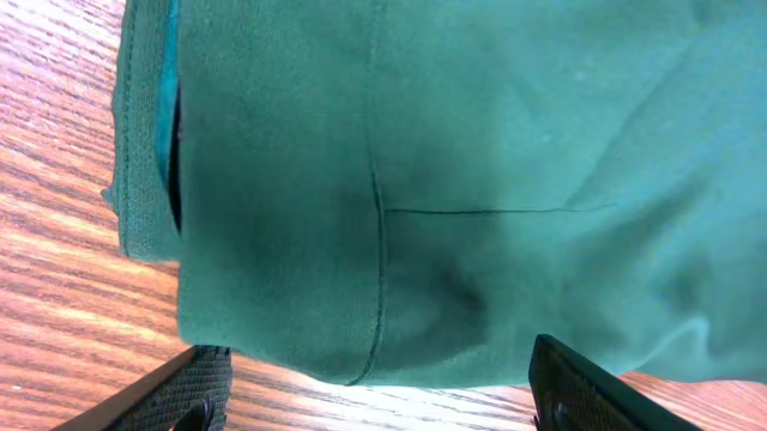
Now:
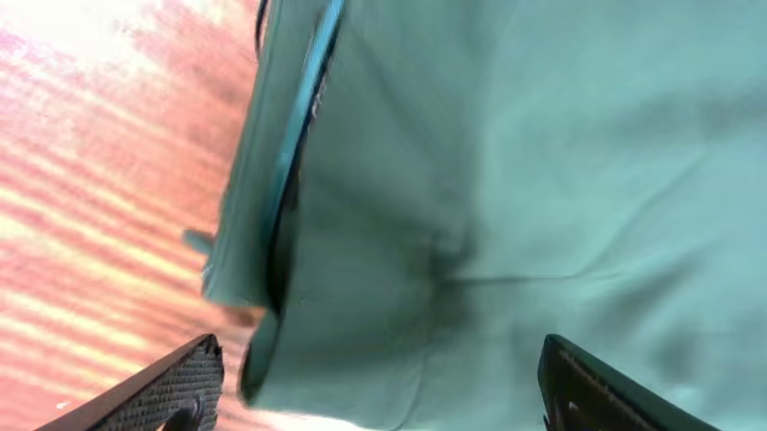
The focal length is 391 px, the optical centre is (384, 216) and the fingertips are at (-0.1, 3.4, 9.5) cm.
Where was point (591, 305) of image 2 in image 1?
[581, 240]
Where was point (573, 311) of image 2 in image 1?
[562, 248]
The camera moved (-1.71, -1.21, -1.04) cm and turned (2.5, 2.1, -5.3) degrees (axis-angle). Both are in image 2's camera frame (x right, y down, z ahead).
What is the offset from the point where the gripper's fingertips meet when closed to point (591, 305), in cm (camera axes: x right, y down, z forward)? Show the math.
Same point in image 1: (581, 240)
Lens distortion: small
With the camera's turn undone = (581, 240) rotated by (-2.5, -2.1, 5.3) degrees = (560, 274)
Parallax in x = 560 - 591 = -31 px
Pixels from centre = 560 - 384 = 176 px
Depth = (focal length · move right - pixels from centre · move ahead) / parallax = (391 · (-1.71) - 176 · (-1.04)) / (-31) = (-668.61 - (-183.04)) / (-31) = -485.57 / (-31) = 15.7 cm
Right of the camera = (x - centre x) · depth / focal length = (591 - 384) · 15.7 / 391 = 8.3 cm
Down from the camera = (y - centre y) · depth / focal length = (305 - 216) · 15.7 / 391 = 3.6 cm
Offset = (right, down, depth) - fingertips = (8.3, 3.6, 15.7) - (-0.1, 3.4, 9.5) = (8.4, 0.2, 6.2) cm
Is that point where the fingertips would close? no
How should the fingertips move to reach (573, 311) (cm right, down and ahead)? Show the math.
Same point in image 1: (562, 248)
Lens distortion: small
With the camera's turn undone = (562, 248) rotated by (-2.5, -2.1, 5.3) degrees = (541, 280)
Parallax in x = 541 - 573 = -32 px
Pixels from centre = 541 - 384 = 157 px
Depth = (focal length · move right - pixels from centre · move ahead) / parallax = (391 · (-1.71) - 157 · (-1.04)) / (-32) = (-668.61 - (-163.28)) / (-32) = -505.33 / (-32) = 15.8 cm
Right of the camera = (x - centre x) · depth / focal length = (573 - 384) · 15.8 / 391 = 7.6 cm
Down from the camera = (y - centre y) · depth / focal length = (311 - 216) · 15.8 / 391 = 3.8 cm
Offset = (right, down, depth) - fingertips = (7.6, 3.8, 15.8) - (-0.1, 3.4, 9.5) = (7.7, 0.4, 6.3) cm
Is that point where the fingertips would close? no
